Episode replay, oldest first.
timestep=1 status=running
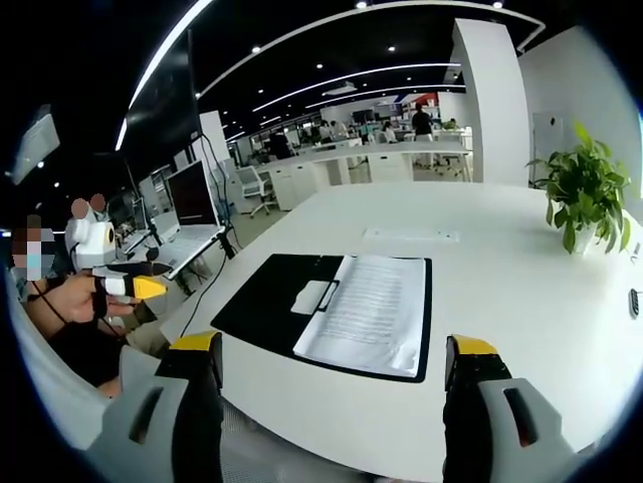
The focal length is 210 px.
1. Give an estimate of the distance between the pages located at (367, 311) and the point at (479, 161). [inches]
113 inches.
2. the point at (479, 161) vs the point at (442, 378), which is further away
The point at (479, 161).
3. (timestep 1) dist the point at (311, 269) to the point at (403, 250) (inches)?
10 inches.
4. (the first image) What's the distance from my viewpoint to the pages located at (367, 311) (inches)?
15 inches.
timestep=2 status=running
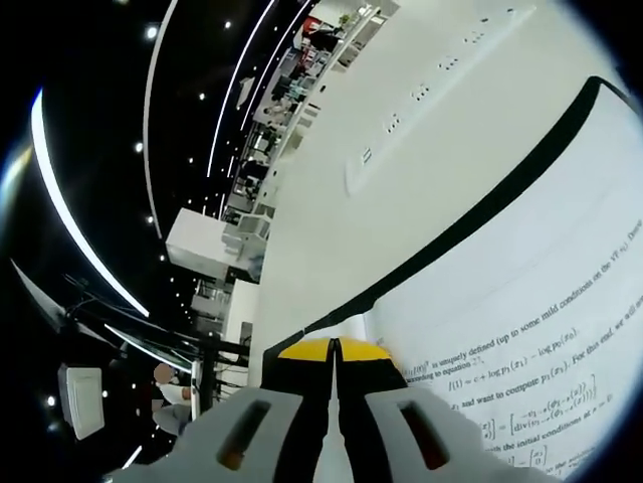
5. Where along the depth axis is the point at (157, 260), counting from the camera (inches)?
137 inches.
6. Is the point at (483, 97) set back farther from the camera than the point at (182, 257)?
No.
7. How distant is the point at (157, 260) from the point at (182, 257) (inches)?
25 inches.
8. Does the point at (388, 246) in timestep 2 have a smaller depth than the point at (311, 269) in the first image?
Yes.
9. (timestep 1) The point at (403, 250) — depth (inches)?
22 inches.
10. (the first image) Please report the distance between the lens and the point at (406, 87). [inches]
187 inches.
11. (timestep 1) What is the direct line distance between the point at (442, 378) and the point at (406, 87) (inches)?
277 inches.
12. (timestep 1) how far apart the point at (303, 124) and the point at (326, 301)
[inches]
232 inches.
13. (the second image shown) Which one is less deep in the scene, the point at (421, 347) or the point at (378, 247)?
The point at (421, 347).
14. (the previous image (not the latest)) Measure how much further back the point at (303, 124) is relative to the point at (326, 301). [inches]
185 inches.
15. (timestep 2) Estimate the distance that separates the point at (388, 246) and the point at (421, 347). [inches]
3 inches.
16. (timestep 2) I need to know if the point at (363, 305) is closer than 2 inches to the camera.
No.
